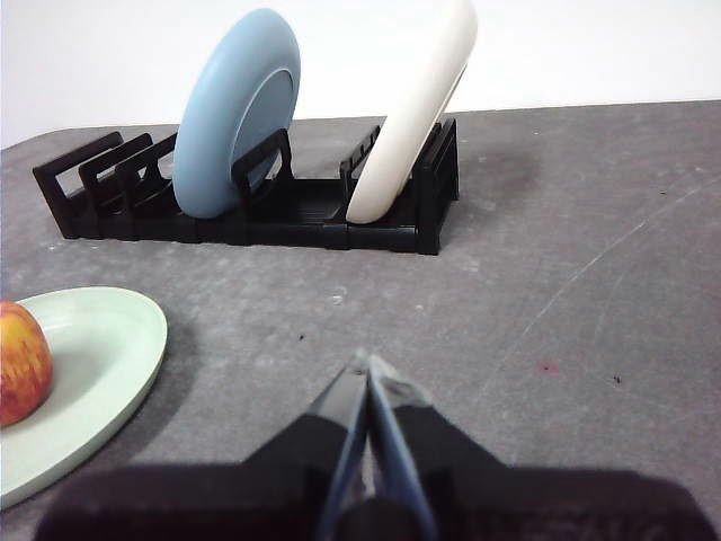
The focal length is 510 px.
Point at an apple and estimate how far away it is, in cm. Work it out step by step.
Position in the image: (20, 364)
Endpoints: (27, 310), (27, 417)
Size in the image = 417 − 310 = 107 px
True size ≈ 6.4 cm
Depth = focal length × true size / size in the image = 510 × 6.4 / 107 = 30.5 cm
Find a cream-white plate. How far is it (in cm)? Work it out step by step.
Position in the image: (411, 106)
Endpoints: (394, 102), (434, 124)
Size in the image = √((434 − 394)² + (124 − 102)²) = 46 px
True size ≈ 3.3 cm
Depth = focal length × true size / size in the image = 510 × 3.3 / 46 = 36.6 cm
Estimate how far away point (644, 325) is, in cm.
31.5
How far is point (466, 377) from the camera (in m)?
0.299
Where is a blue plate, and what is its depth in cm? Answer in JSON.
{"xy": [233, 114], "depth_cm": 40.0}
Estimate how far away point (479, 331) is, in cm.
33.1
